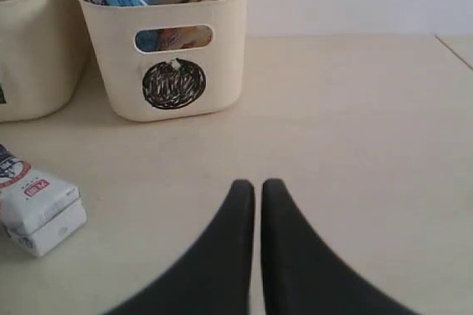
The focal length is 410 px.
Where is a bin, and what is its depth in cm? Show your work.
Pixel: (158, 85)
Edges: (92, 43), (245, 21)
Apparent size = √((245 − 92)² + (43 − 21)²) = 155 px
Actual size ≈ 15.9 cm
Depth = focal length × actual size ÷ apparent size = 410 × 15.9 ÷ 155 = 42.1 cm
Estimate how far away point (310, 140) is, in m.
0.453
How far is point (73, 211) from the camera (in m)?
0.332
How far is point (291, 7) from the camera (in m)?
0.659
